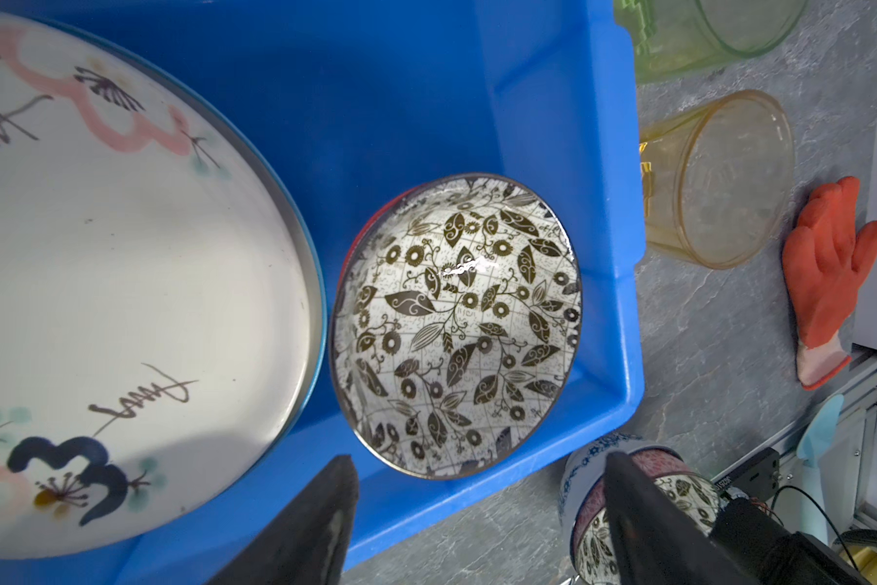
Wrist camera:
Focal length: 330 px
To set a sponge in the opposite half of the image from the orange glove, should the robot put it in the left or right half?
left
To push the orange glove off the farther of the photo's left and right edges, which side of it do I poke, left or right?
right
